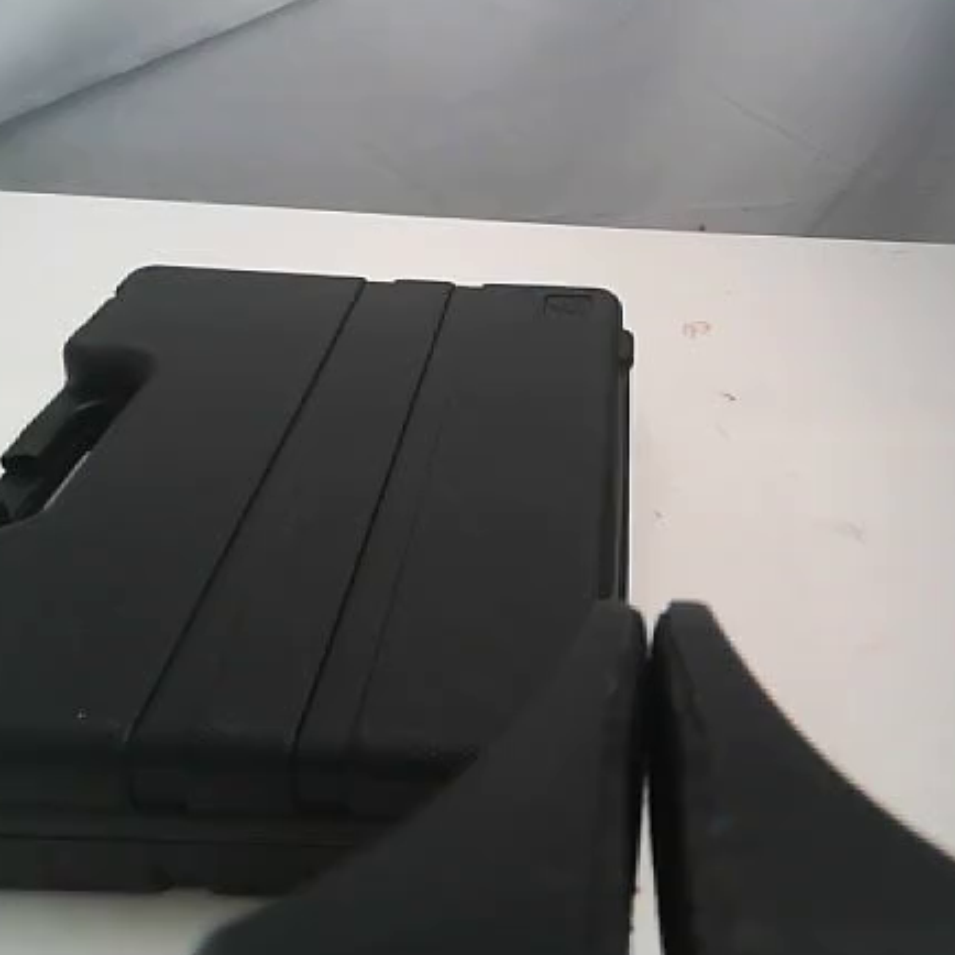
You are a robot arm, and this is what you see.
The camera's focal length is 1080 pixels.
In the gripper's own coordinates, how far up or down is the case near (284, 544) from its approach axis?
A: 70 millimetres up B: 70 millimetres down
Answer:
B: 70 millimetres down
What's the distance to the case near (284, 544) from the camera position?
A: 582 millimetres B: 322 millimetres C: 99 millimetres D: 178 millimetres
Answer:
B: 322 millimetres
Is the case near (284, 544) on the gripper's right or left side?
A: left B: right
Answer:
A: left
